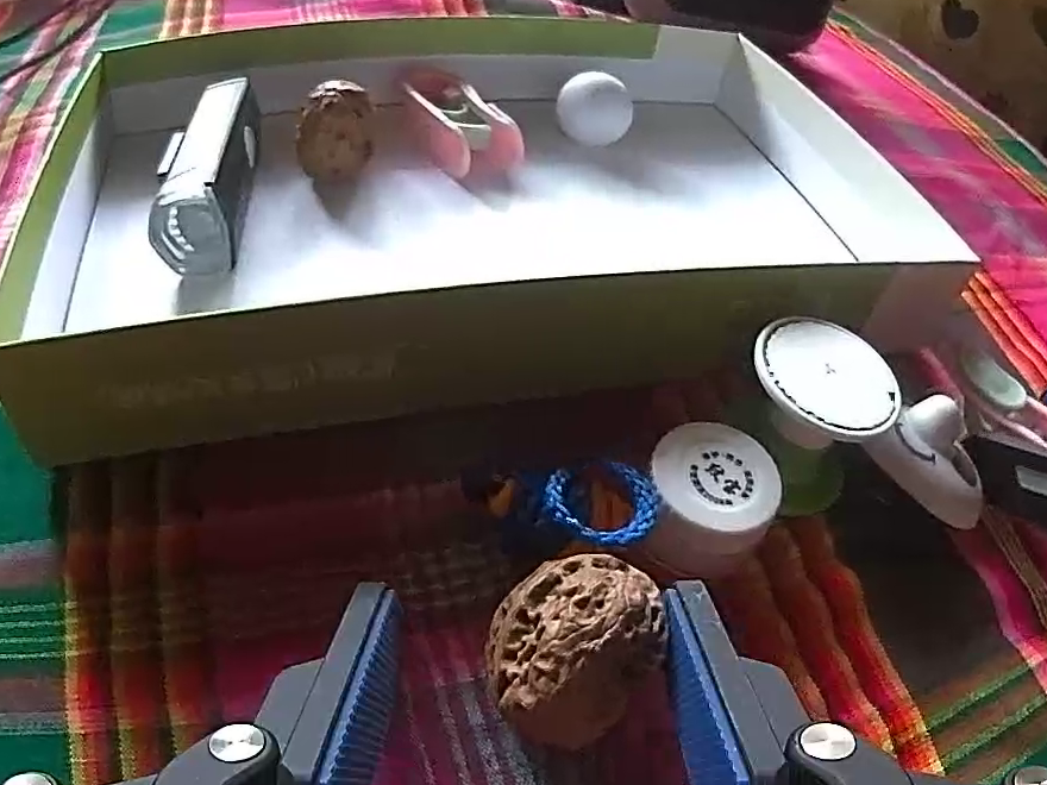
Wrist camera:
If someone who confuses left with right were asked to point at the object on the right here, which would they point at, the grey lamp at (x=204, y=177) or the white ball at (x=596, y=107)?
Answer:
The grey lamp.
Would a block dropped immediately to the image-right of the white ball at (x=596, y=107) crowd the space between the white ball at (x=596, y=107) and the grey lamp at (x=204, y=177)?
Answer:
No.
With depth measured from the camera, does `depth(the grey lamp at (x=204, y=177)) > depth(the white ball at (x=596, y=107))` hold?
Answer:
No.
